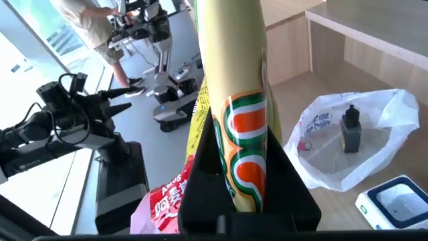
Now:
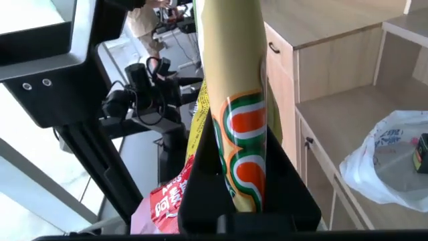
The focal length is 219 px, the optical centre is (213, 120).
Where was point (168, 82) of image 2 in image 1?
[90, 97]
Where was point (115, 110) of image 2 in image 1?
[35, 134]
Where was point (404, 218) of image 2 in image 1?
[331, 199]
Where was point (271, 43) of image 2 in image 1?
hidden
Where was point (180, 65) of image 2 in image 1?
[144, 71]
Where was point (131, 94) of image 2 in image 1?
[52, 113]
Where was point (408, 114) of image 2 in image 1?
[330, 98]
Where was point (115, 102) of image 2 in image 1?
[34, 125]
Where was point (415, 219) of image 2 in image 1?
[341, 199]
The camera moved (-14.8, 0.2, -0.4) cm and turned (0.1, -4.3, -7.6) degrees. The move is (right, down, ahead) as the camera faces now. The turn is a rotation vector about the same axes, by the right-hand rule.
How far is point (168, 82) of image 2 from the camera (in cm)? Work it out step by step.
Same point in image 1: (90, 97)
Lens distortion: small
With the camera's turn undone = (90, 97) rotated by (-0.1, 4.3, 7.6) degrees = (115, 84)
Disparity in x = 115 - 168 = -53 px
Pixels from centre = 115 - 213 = -98 px
Depth = (focal length · move right - pixels from centre · move ahead) / disparity = (219 · (-14.8) - (-98) · (-0.4)) / (-53) = (-3241.2 - 39.2) / (-53) = -3280.4 / (-53) = 61.9 cm
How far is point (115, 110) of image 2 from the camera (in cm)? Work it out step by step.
Same point in image 1: (35, 134)
Lens distortion: small
With the camera's turn undone = (35, 134) rotated by (-0.1, 4.3, 7.6) degrees = (60, 112)
Disparity in x = 60 - 115 = -55 px
Pixels from centre = 60 - 213 = -153 px
Depth = (focal length · move right - pixels from centre · move ahead) / disparity = (219 · (-14.8) - (-153) · (-0.4)) / (-55) = (-3241.2 - 61.2) / (-55) = -3302.4 / (-55) = 60.0 cm
